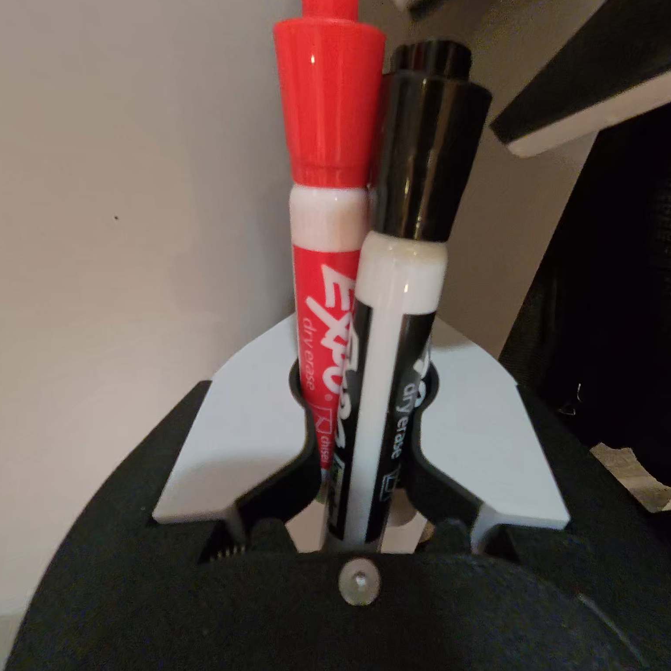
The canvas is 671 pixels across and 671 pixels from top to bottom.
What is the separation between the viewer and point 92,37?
0.328 feet

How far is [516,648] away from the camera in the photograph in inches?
1.63

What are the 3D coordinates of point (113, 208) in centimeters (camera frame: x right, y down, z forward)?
(-6.9, -4.0, 11.8)

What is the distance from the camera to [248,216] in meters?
0.13

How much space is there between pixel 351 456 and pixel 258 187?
3.67 inches

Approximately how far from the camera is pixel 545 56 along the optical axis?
0.12m

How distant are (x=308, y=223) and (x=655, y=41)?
0.06 m

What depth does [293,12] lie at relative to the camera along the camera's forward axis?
0.10 m

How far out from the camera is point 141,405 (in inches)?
5.97

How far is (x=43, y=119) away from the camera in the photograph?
0.11 meters

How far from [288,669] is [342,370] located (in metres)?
0.06

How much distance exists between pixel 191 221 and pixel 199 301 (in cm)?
2.9

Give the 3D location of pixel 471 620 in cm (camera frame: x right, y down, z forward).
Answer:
(1.8, 3.8, 4.4)

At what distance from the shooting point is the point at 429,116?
0.174ft

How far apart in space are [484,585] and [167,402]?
5.49 inches

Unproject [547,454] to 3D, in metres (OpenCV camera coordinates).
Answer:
(0.044, 0.025, 0.069)

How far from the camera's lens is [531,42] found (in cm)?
11.7

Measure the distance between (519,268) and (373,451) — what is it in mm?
124
